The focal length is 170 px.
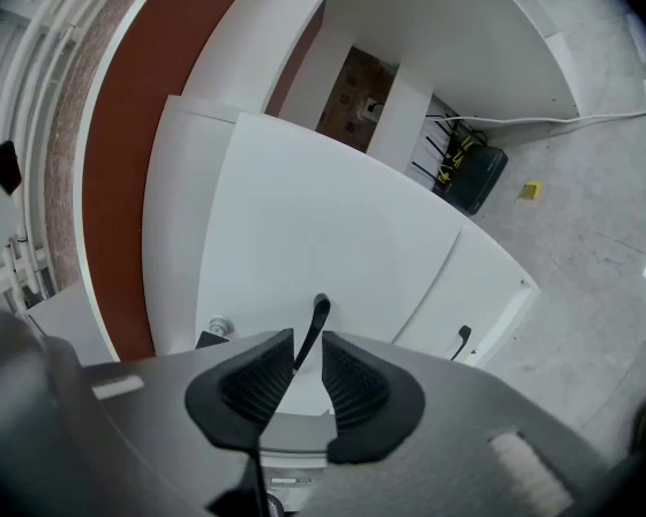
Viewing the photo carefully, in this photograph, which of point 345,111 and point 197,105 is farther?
point 345,111

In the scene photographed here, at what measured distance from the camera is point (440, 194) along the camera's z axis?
24.59 inches

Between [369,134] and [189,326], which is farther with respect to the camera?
[369,134]

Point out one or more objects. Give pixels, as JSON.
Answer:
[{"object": "black bin", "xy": [472, 175]}]

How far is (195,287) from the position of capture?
13.9 centimetres

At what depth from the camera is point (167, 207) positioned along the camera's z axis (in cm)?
10.8

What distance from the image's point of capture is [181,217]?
11.3 cm

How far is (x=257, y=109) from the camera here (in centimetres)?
9.2

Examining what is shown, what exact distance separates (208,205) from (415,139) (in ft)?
2.086

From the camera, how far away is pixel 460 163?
1.778 feet

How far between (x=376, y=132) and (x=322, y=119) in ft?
0.651

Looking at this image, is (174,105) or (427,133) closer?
(174,105)

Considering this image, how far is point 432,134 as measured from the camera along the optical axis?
520mm

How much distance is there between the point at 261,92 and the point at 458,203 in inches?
27.99

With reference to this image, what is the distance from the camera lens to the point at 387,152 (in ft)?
1.573

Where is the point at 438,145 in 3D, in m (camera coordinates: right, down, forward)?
(0.467, -0.434, 0.551)

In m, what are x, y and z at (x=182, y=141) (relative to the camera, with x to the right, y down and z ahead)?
(-0.104, -0.088, 0.091)

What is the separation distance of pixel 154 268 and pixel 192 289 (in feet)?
0.149
